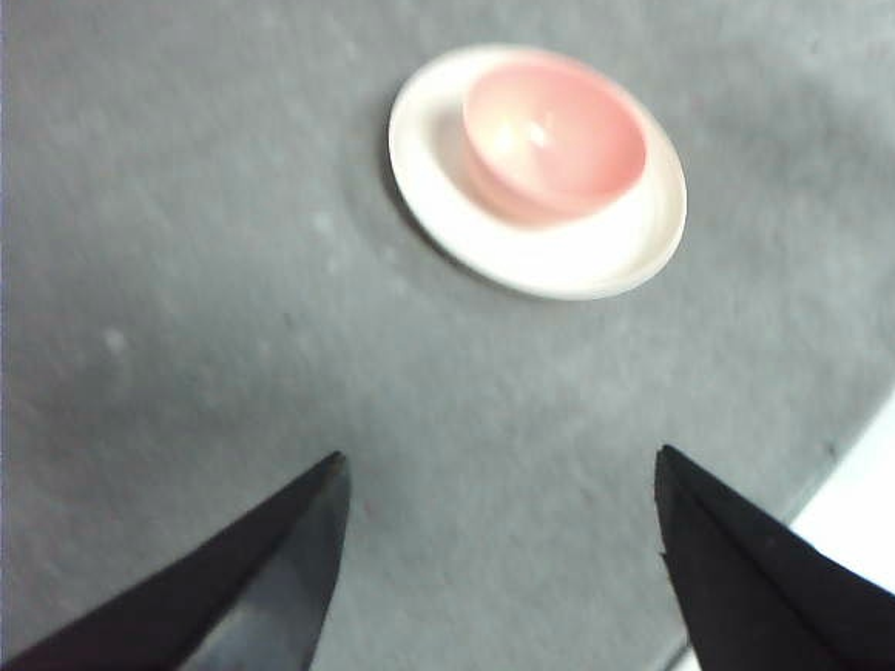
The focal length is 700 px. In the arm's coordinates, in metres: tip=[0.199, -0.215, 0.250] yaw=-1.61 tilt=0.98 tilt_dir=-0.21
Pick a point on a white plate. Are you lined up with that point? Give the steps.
White plate: pixel (597, 255)
Spot straight below the gripper: (377, 659)
Offset right in the picture: about 0.115 m
Offset up in the picture: about 0.236 m
Picture right, in the arm's axes = (cos(yaw), sin(yaw)) = (cos(-1.61), sin(-1.61)) = (-0.039, -0.999)
Picture up, in the arm's axes = (-sin(yaw), cos(yaw)) = (0.999, -0.039)
Move = offset right * picture right + offset up * picture up = 0.115 * (-0.039, -0.999) + 0.236 * (0.999, -0.039) = (0.231, -0.124) m
New position = tip + move = (0.199, -0.215) + (0.231, -0.124) = (0.430, -0.339) m
Distance to move = sqrt(0.231^2 + (-0.124)^2) = 0.262 m
Lined up (within 0.02 m)? 0.262 >= 0.02, so no
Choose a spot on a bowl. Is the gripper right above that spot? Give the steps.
Bowl: pixel (557, 150)
Spot straight below the gripper: (377, 659)
Offset right in the picture: about 0.088 m
Offset up in the picture: about 0.315 m
Picture right, in the arm's axes = (cos(yaw), sin(yaw)) = (cos(-1.61), sin(-1.61)) = (-0.039, -0.999)
Picture up, in the arm's axes = (-sin(yaw), cos(yaw)) = (0.999, -0.039)
Move = offset right * picture right + offset up * picture up = 0.088 * (-0.039, -0.999) + 0.315 * (0.999, -0.039) = (0.311, -0.100) m
New position = tip + move = (0.199, -0.215) + (0.311, -0.100) = (0.510, -0.315) m
Distance to move = sqrt(0.311^2 + (-0.100)^2) = 0.327 m
Lined up (within 0.02 m)? 0.327 >= 0.02, so no
